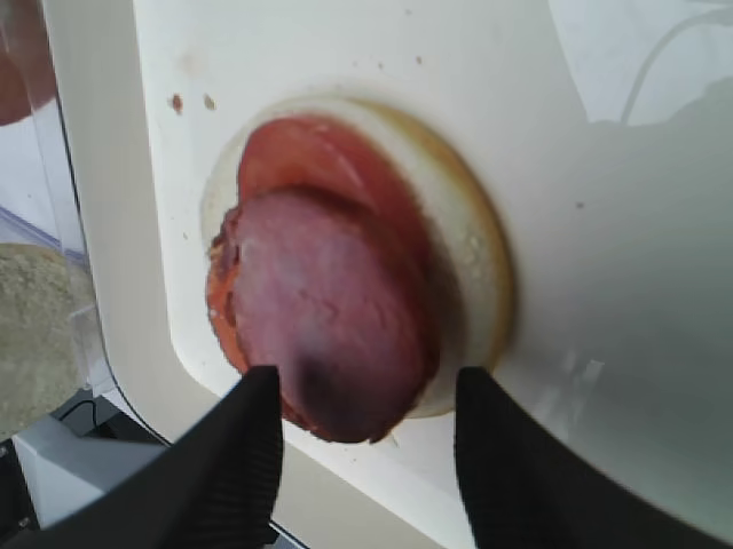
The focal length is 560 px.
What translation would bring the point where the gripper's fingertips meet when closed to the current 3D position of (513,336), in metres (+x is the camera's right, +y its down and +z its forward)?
(0.036, -0.013, 0.019)

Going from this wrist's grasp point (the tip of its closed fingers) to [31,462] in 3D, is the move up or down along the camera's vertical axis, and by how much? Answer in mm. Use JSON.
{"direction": "down", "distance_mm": 95}

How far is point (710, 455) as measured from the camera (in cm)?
12.2

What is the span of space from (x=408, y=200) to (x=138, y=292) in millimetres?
141

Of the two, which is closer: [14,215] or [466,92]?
[466,92]

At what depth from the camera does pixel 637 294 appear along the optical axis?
0.384 ft

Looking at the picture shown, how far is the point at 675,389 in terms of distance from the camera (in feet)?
0.395

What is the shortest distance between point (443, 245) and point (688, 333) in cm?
5.2

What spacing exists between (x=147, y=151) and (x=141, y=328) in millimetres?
74

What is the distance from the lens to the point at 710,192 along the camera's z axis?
102 mm

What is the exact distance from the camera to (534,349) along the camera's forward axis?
0.448 ft

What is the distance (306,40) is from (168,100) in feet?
0.205

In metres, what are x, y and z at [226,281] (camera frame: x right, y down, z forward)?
(-0.040, 0.007, 0.156)

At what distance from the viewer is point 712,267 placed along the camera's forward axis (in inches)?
4.20

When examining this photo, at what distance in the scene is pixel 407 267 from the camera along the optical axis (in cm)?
11.4

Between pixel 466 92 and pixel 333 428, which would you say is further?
pixel 466 92

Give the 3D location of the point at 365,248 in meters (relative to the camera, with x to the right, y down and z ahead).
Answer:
(-0.001, -0.002, 0.111)

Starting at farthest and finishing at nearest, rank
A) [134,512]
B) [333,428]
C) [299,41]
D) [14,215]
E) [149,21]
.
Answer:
1. [14,215]
2. [149,21]
3. [299,41]
4. [333,428]
5. [134,512]

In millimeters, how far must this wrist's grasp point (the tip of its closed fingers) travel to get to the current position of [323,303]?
25

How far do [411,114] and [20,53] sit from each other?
12.5 centimetres

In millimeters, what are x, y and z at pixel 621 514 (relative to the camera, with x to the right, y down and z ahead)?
(30, 31, 67)

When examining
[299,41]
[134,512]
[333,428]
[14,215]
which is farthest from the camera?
[14,215]

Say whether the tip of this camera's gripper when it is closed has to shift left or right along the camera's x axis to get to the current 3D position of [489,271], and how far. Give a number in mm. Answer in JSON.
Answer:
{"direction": "right", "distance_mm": 27}

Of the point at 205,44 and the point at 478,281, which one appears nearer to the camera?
the point at 478,281

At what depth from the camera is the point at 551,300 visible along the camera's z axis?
129 mm

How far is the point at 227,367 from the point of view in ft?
0.735

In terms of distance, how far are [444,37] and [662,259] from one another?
6.3 centimetres
